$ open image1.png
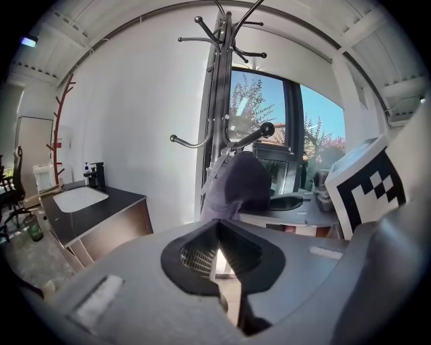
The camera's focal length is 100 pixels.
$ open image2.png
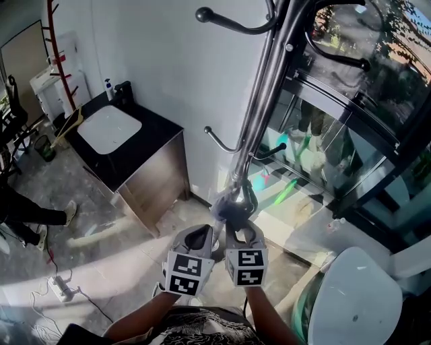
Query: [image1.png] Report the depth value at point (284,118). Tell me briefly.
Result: It's roughly 70.4 centimeters from the lens.
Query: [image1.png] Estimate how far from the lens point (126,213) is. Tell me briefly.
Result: 35.3 centimeters.
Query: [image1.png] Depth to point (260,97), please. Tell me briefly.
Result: It's 68.8 centimeters away.
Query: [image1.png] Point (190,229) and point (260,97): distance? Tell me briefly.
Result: roughly 97.6 centimeters
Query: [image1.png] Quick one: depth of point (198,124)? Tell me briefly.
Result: 45.8 centimeters, roughly.
